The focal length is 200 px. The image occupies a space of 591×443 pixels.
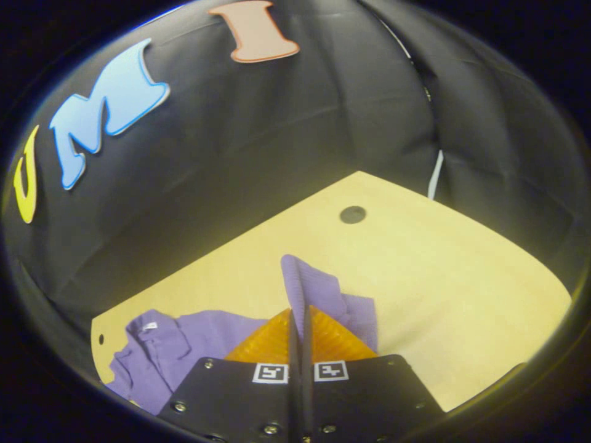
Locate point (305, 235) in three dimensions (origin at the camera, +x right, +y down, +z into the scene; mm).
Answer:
(17, 29, 359)

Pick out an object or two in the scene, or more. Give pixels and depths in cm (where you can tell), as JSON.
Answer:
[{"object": "table", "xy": [458, 289], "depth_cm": 17.1}, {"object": "sleeve", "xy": [313, 286]}]

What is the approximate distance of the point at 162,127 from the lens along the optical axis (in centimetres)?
27.7

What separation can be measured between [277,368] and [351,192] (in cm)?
41.4

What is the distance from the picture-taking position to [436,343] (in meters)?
0.13

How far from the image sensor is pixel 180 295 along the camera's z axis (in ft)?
1.10

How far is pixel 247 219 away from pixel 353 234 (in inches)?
10.59

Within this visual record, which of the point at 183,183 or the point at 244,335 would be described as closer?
the point at 244,335

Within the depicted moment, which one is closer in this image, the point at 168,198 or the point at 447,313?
the point at 447,313

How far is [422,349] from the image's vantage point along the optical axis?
0.449 ft

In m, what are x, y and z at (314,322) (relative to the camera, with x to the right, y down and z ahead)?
(0.012, 0.074, 0.112)

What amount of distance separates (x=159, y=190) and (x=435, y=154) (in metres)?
0.78

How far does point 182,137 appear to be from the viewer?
0.31 metres

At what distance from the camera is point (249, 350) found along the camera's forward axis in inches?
3.08

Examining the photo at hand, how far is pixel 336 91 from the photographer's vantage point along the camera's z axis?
386 mm

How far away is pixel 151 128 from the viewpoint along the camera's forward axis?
0.872 ft

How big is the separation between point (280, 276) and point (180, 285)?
247mm

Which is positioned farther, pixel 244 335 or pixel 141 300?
pixel 141 300
